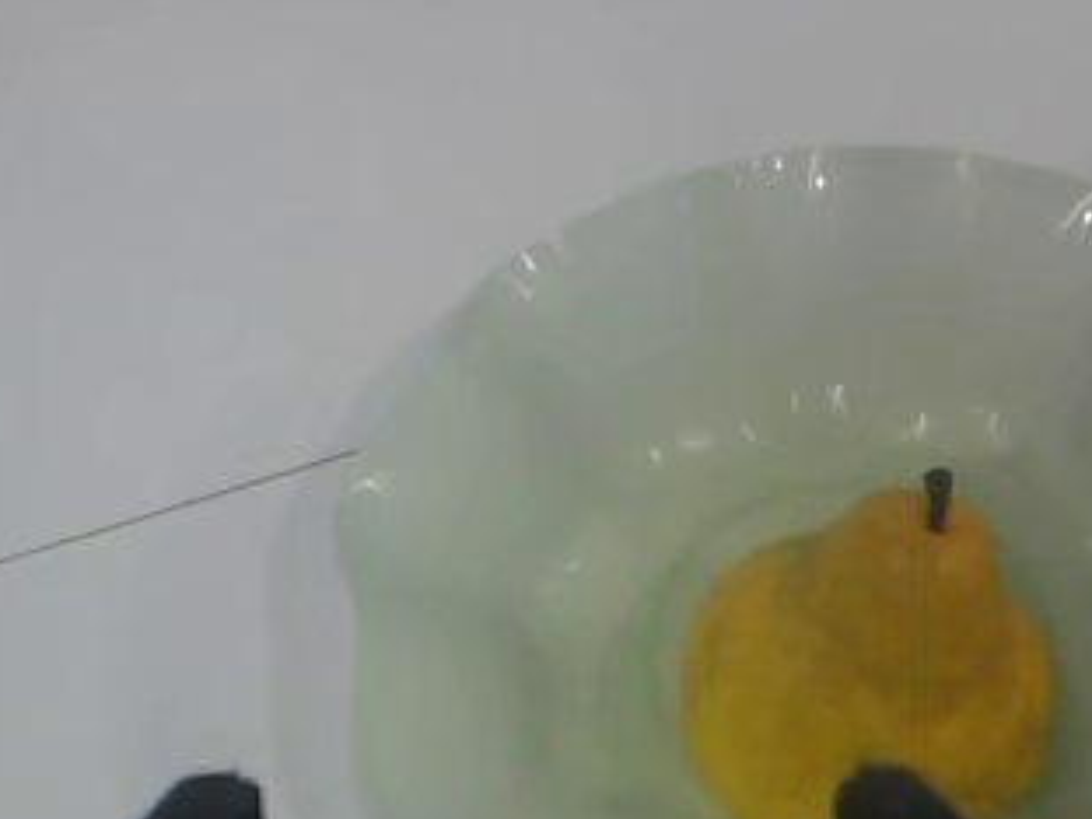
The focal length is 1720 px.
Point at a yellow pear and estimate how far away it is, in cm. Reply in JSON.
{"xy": [852, 645], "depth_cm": 32.4}
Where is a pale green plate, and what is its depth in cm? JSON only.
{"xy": [743, 348], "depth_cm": 43.5}
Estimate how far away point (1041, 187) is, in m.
0.408
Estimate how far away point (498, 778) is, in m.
0.369
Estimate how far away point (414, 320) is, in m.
0.494
